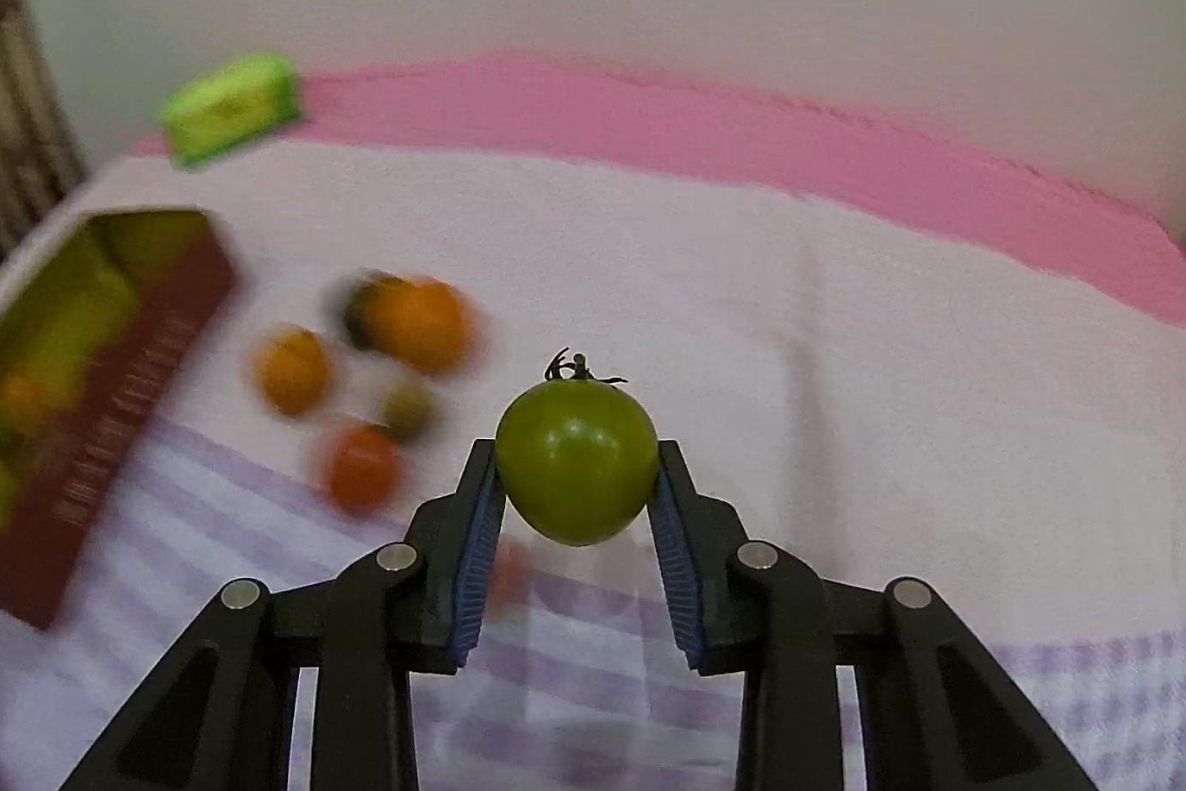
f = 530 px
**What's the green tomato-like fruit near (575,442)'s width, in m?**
Roughly 0.035 m.

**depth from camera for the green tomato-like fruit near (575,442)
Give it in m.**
Roughly 0.099 m.

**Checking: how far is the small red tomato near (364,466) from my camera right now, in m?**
Roughly 0.153 m.

